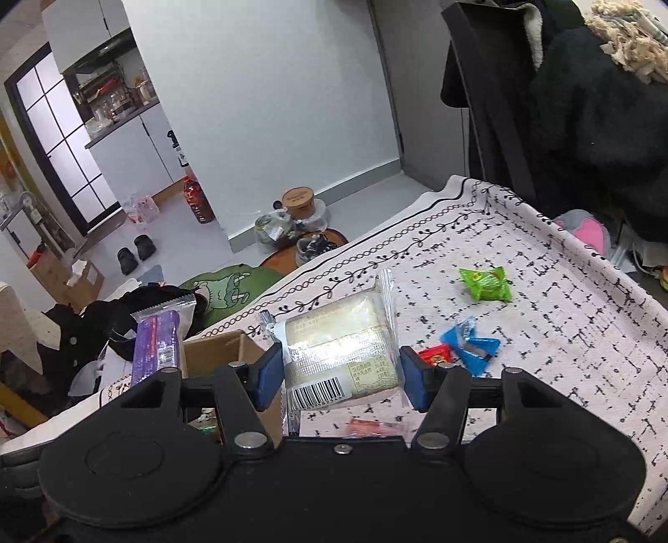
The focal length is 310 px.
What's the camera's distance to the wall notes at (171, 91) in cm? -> not in view
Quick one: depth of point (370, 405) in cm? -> 29.1 cm
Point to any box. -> (217, 346)
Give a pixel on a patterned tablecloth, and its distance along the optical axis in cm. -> (542, 334), 27.8 cm
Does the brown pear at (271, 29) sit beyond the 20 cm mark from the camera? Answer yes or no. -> not in frame
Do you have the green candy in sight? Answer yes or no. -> yes
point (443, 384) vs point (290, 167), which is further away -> point (290, 167)
